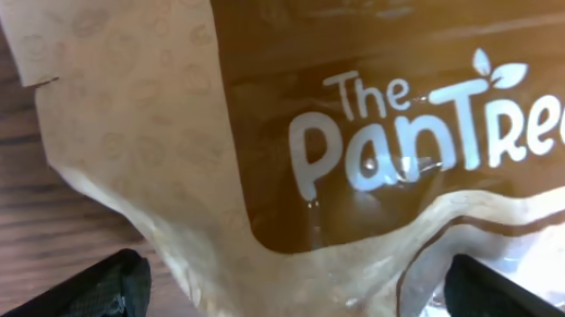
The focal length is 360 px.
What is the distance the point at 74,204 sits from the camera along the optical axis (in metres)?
0.100

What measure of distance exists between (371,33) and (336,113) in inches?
0.71

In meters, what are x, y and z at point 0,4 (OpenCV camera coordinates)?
(-0.059, -0.032, 0.074)

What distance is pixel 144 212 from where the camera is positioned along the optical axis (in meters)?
0.084

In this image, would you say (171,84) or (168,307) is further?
(168,307)

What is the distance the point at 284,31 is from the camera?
2.83 inches

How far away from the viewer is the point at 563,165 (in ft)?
0.270

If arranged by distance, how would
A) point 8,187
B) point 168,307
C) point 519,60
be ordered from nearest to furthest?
point 519,60 → point 8,187 → point 168,307

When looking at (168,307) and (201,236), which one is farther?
(168,307)

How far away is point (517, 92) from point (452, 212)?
0.101ft

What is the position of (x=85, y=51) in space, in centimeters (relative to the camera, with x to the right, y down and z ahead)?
(-4.3, -2.3, 7.7)

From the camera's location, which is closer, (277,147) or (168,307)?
(277,147)

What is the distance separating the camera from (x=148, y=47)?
0.076 m

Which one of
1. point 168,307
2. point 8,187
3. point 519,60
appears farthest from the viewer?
point 168,307

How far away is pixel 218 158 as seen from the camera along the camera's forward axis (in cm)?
7.9

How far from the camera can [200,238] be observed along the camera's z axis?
8.5 cm

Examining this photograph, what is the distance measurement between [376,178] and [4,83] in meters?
0.088

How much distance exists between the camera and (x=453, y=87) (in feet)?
0.241

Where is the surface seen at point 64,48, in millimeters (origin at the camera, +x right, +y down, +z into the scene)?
(-48, -24, 78)

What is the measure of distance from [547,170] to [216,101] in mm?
79

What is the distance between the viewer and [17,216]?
0.100 meters

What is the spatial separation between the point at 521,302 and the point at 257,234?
55mm

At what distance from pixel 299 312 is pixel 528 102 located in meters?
0.072
